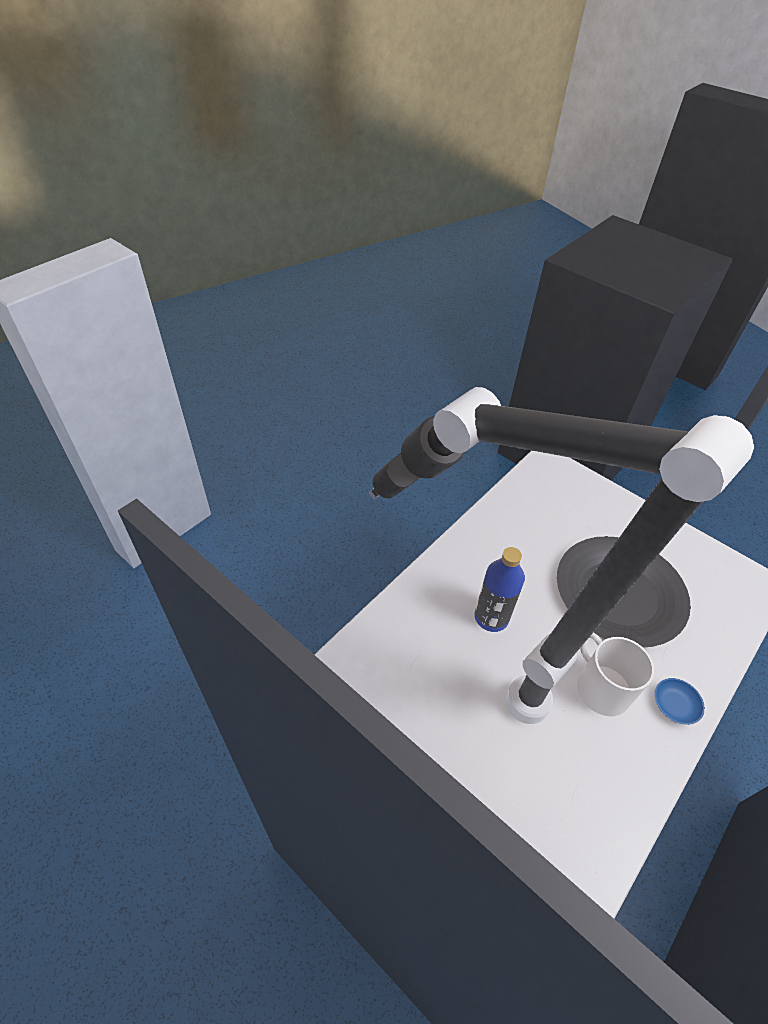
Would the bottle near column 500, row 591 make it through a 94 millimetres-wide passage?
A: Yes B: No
A
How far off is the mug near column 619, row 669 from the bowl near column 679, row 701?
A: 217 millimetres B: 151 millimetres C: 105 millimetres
C
